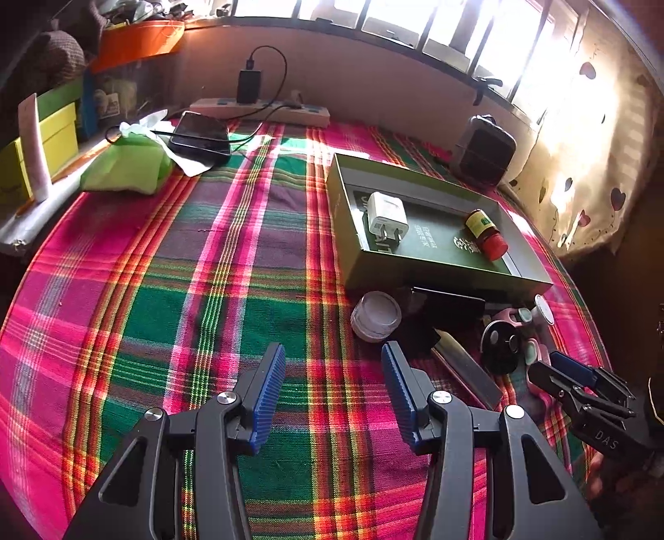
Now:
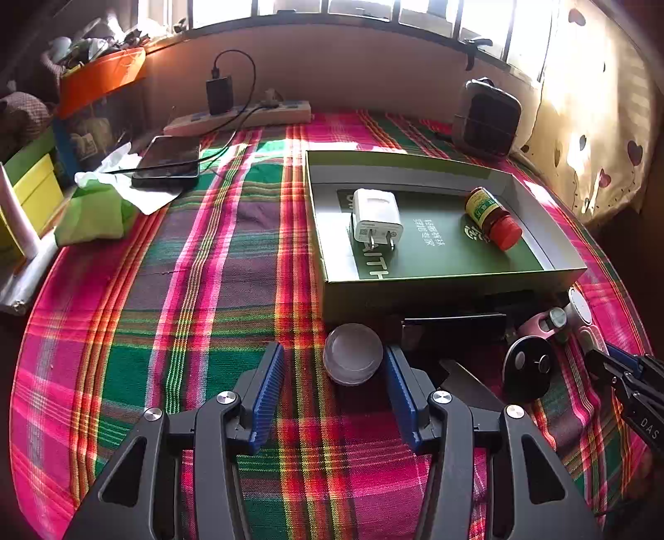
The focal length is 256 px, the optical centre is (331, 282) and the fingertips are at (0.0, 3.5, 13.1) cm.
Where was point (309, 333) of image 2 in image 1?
[334, 294]
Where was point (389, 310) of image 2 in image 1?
[400, 284]
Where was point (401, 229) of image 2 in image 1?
[407, 229]
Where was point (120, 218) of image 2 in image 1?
[157, 175]
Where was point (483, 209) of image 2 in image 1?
[480, 226]
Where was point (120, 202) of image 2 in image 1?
[160, 159]
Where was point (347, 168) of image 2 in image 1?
[365, 174]
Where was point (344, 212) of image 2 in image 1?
[359, 209]
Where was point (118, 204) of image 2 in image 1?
[158, 161]
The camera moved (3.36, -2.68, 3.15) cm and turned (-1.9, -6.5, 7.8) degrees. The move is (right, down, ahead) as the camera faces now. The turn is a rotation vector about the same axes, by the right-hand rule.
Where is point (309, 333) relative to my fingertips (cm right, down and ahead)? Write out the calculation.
In image 1: (334, 294)
Lens distortion: small
Without the rotation = (334, 294) rotated by (1.9, 6.5, -7.8) degrees = (364, 283)
Shift in x = 364 − 309 = 55 px
Pixels from centre = 364 − 331 = 33 px
Depth = (focal length × move right − pixels from centre × move ahead) / shift = (256 × 3.36 − 33 × 3.15) / 55 = (860.16 − 103.95) / 55 = 756.21 / 55 = 13.7 cm
Right of the camera = (x − centre x) × depth / focal length = (309 − 331) × 13.7 / 256 = -1.2 cm
Down from the camera = (y − centre y) × depth / focal length = (333 − 282) × 13.7 / 256 = 2.7 cm
From the fingertips = (right, down, depth) − fingertips = (-1.2, 2.7, 13.7) − (0.0, 3.5, 13.1) = (-1.2, -0.8, 0.6) cm
Is that point where the fingertips would close? maybe
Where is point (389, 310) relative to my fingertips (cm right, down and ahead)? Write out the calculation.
In image 1: (400, 284)
Lens distortion: small
Without the rotation = (400, 284) rotated by (1.9, 6.5, -7.8) degrees = (431, 264)
Shift in y = 264 − 310 = -46 px
Pixels from centre = 264 − 282 = -18 px
Depth = (focal length × move down − pixels from centre × move ahead) / shift = (256 × (-2.68) − (-18) × 3.15) / (-46) = (-686.08 − (-56.7)) / (-46) = -629.38 / (-46) = 13.7 cm
Right of the camera = (x − centre x) × depth / focal length = (389 − 331) × 13.7 / 256 = 3.1 cm
Down from the camera = (y − centre y) × depth / focal length = (310 − 282) × 13.7 / 256 = 1.5 cm
From the fingertips = (right, down, depth) − fingertips = (3.1, 1.5, 13.7) − (0.0, 3.5, 13.1) = (3.1, -2.0, 0.6) cm
Is that point where the fingertips would close? maybe
